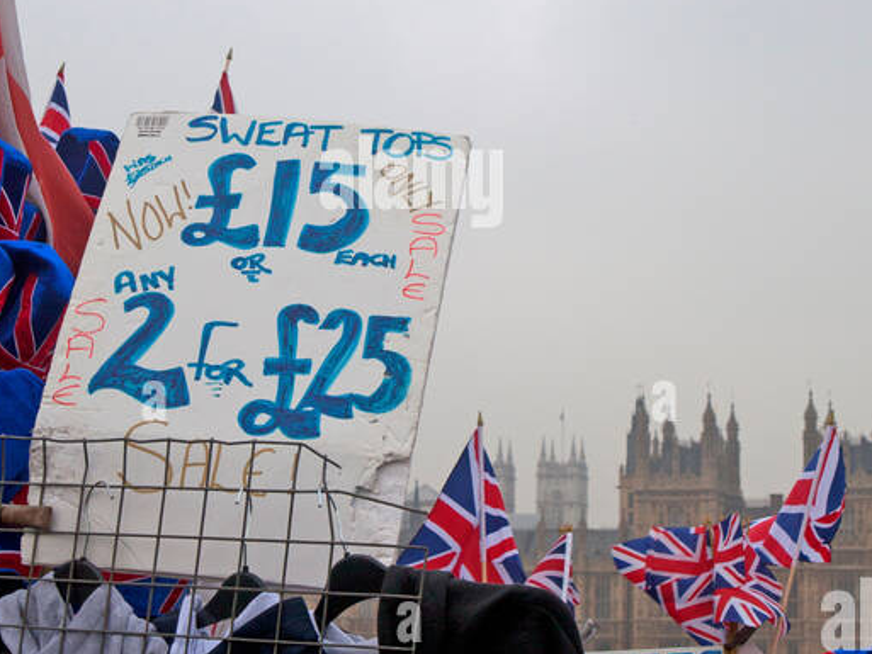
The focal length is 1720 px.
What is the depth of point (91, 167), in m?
5.461
